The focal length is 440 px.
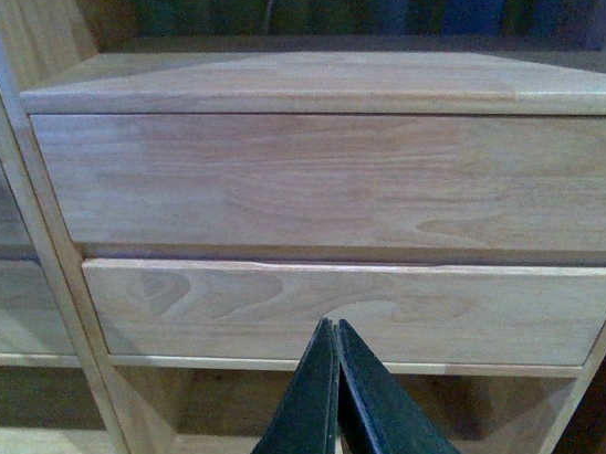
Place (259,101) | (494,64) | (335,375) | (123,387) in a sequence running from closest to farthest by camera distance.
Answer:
(335,375) < (259,101) < (494,64) < (123,387)

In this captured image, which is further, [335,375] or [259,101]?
[259,101]

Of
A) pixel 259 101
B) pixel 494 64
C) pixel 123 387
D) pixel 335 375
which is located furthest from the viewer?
pixel 123 387

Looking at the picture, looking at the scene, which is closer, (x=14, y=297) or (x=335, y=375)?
(x=335, y=375)

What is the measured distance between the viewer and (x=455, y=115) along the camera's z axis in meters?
0.36

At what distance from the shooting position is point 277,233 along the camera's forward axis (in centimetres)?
42.2

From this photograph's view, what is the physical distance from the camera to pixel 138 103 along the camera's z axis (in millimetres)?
356

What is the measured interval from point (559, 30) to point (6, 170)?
2.211ft

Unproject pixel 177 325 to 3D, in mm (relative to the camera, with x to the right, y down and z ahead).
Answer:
(-143, 112, 494)

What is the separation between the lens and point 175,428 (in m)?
0.85

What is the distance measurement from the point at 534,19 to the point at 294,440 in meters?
0.79

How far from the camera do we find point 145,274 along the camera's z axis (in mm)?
454

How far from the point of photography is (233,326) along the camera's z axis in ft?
1.61

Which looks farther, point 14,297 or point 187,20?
point 187,20

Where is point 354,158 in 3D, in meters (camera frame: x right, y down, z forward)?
(0.043, -0.058, 0.377)

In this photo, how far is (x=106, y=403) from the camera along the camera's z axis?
572 millimetres

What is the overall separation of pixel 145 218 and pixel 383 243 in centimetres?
22.8

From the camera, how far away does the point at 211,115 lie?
1.177ft

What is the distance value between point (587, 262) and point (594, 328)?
8.9cm

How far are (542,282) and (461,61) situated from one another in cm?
24.0

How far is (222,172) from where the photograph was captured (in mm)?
387

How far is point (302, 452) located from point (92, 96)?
1.203ft

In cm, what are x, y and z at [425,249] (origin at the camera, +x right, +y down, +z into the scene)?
(12.1, 2.2, 43.8)
